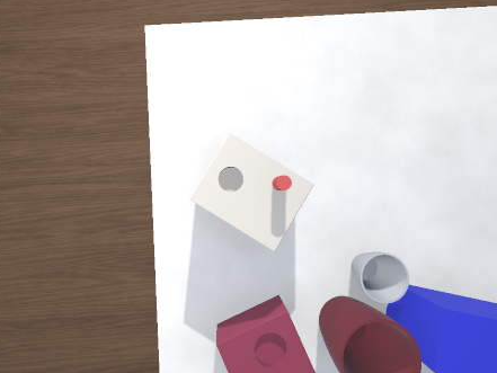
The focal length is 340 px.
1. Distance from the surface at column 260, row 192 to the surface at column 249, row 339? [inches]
5.4 inches.
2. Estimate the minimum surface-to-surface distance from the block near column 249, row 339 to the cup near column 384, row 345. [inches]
0.7 inches.
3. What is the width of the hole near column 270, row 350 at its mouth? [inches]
1.2 inches.
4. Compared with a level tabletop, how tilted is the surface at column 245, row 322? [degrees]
90°.
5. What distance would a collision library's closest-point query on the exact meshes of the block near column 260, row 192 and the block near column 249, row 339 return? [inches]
2.4 inches.
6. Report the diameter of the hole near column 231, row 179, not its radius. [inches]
0.9 inches.
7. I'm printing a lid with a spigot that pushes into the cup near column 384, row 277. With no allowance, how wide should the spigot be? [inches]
1.7 inches.
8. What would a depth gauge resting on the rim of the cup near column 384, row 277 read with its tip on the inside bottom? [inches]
1.7 inches.
